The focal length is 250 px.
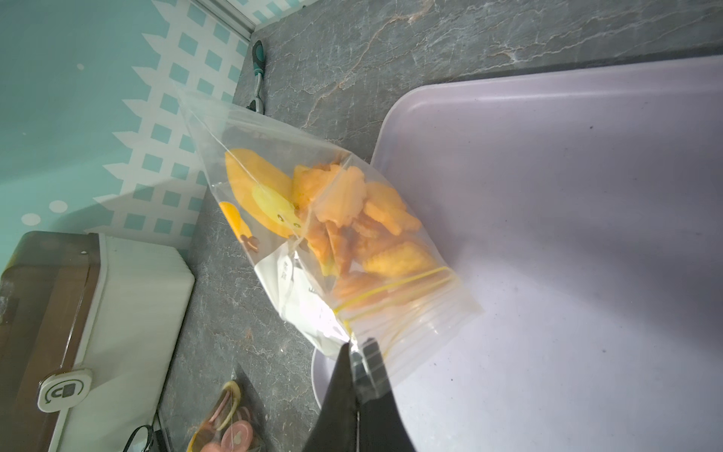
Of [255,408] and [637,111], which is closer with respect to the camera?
[637,111]

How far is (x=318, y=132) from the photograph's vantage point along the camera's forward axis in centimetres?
31.7

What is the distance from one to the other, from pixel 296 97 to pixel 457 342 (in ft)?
1.128

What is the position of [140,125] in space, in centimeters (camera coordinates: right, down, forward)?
(-42.1, -17.0, 49.6)

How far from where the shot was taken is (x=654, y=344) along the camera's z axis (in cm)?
11.7

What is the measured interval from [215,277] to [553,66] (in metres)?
0.485

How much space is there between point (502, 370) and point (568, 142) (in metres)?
0.133

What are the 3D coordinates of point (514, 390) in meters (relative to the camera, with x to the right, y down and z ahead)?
(0.092, 0.092, 0.146)

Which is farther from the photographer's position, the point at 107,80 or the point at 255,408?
the point at 107,80

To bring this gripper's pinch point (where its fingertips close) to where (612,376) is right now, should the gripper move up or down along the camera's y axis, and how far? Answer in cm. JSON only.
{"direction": "down", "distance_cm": 2.1}

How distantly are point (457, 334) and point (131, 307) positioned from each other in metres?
0.485

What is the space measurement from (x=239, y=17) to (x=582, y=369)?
735 millimetres

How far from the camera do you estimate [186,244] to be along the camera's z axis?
602 millimetres

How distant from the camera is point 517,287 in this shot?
6.06 inches

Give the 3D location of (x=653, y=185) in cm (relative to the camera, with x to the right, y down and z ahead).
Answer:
(14.8, -1.5, 12.6)

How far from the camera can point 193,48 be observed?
1.728 ft

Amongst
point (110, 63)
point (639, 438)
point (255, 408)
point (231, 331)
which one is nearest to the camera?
point (639, 438)

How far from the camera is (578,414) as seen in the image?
128mm

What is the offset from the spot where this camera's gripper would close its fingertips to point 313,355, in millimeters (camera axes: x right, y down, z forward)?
(-41, 74, 152)

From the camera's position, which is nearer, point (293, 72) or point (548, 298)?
point (548, 298)

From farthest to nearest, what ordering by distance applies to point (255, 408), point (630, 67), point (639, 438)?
point (255, 408)
point (630, 67)
point (639, 438)

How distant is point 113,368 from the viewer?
399 mm

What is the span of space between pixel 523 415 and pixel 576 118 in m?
0.163

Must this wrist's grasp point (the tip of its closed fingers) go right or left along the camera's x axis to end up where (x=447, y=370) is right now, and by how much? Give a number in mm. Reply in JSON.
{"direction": "right", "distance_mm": 61}

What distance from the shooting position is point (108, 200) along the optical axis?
488 mm

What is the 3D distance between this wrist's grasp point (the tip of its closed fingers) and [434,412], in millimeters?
117

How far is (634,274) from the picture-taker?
4.89 inches
